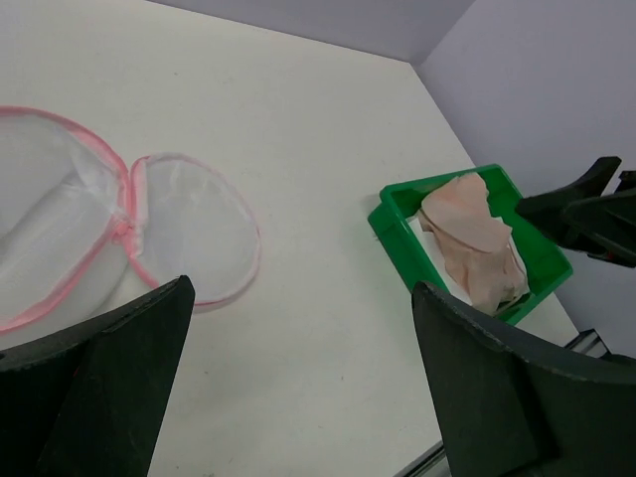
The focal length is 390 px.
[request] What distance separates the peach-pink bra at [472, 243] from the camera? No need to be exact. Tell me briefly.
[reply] Approximately 569 mm.
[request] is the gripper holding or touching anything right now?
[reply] no, nothing in its grip
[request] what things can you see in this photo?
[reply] there's a white mesh item with pink trim, a green tray with peach-pink fabric in it, and some dark gripper parts over a pale table.
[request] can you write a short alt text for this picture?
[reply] a wrist camera view of a pale table with a pink-edged mesh item on the left and a green tray of peach-pink fabric on the right.
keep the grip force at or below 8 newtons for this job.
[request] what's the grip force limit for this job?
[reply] 8 newtons
